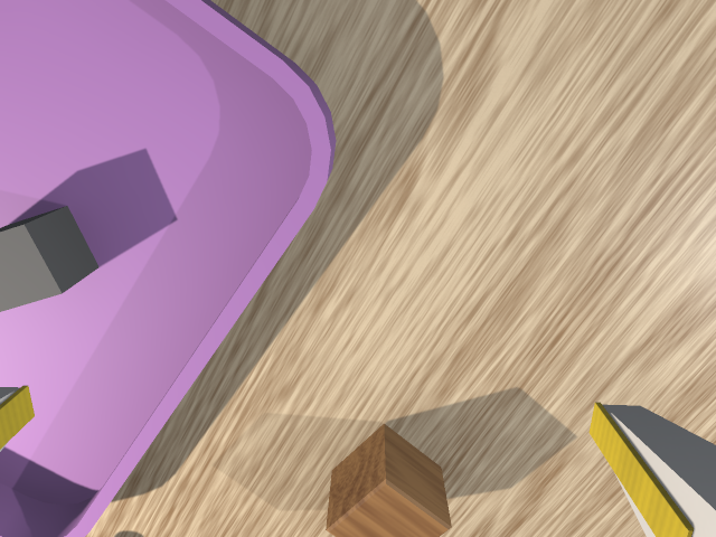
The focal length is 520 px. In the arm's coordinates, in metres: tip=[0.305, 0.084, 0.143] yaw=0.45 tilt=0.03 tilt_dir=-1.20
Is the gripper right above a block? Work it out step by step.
Block: pixel (41, 257)
Spot straight below the gripper: (346, 210)
Gap right in the image: about -0.124 m
Gap up in the image: about -0.015 m
Image right, in the arm's axes = (cos(yaw), sin(yaw)) = (cos(0.45), sin(0.45)) = (0.900, 0.435)
Image up, in the arm's axes = (-sin(yaw), cos(yaw)) = (-0.435, 0.900)
Move = gap right * image right + gap up * image up = -0.124 * (0.900, 0.435) + (-0.015) * (-0.435, 0.900) = (-0.105, -0.067) m
Goal = tip + move = (0.305, 0.084) + (-0.105, -0.067) = (0.200, 0.017) m
Length of the move = sqrt((-0.105)^2 + (-0.067)^2) = 0.125 m
Lined up (within 0.02 m)? 0.125 >= 0.02, so no
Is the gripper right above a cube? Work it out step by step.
Cube: pixel (387, 491)
Spot straight below the gripper: (346, 210)
Gap right in the image: about 0.022 m
Gap up in the image: about -0.122 m
Image right, in the arm's axes = (cos(yaw), sin(yaw)) = (cos(0.45), sin(0.45)) = (0.900, 0.435)
Image up, in the arm's axes = (-sin(yaw), cos(yaw)) = (-0.435, 0.900)
Move = gap right * image right + gap up * image up = 0.022 * (0.900, 0.435) + (-0.122) * (-0.435, 0.900) = (0.073, -0.100) m
Goal = tip + move = (0.305, 0.084) + (0.073, -0.100) = (0.378, -0.016) m
Length of the move = sqrt(0.073^2 + (-0.100)^2) = 0.124 m
Lined up (within 0.02 m)? 0.124 >= 0.02, so no
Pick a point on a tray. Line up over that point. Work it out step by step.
Tray: pixel (153, 219)
Spot straight below the gripper: (346, 210)
Gap right in the image: about -0.088 m
Gap up in the image: about -0.006 m
Image right, in the arm's axes = (cos(yaw), sin(yaw)) = (cos(0.45), sin(0.45)) = (0.900, 0.435)
Image up, in the arm's axes = (-sin(yaw), cos(yaw)) = (-0.435, 0.900)
Move = gap right * image right + gap up * image up = -0.088 * (0.900, 0.435) + (-0.006) * (-0.435, 0.900) = (-0.077, -0.044) m
Goal = tip + move = (0.305, 0.084) + (-0.077, -0.044) = (0.228, 0.040) m
Length of the move = sqrt((-0.077)^2 + (-0.044)^2) = 0.089 m
Already lined up (within 0.02 m)? 0.089 >= 0.02, so no
